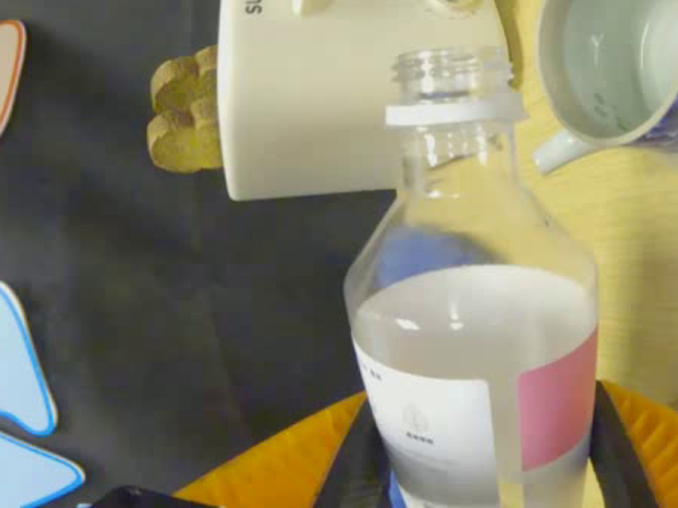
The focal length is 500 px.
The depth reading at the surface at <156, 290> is forty-three centimetres.
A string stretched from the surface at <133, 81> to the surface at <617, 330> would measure forty-five centimetres.
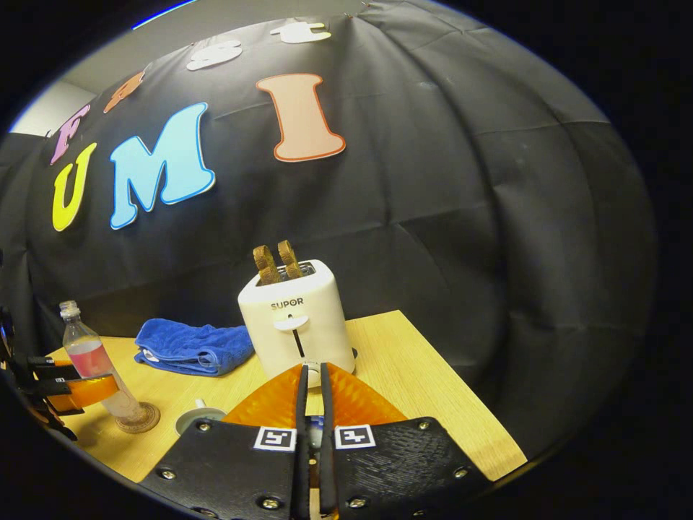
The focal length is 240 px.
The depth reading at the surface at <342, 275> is forty-nine centimetres.
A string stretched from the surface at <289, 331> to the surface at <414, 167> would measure forty-three centimetres.
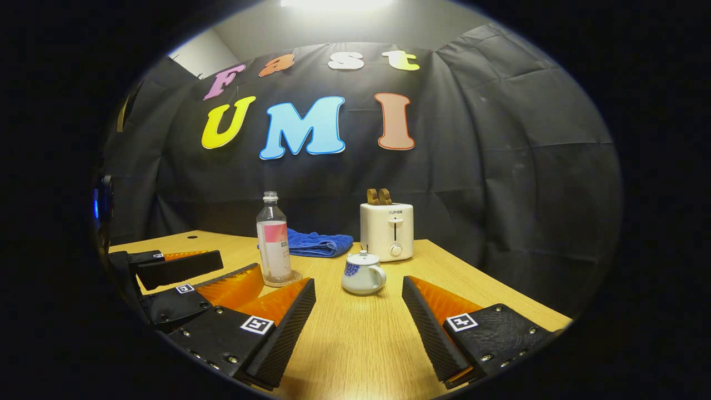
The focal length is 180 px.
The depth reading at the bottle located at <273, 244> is thirty centimetres.
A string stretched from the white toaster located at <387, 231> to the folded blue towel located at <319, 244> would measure twenty centimetres.
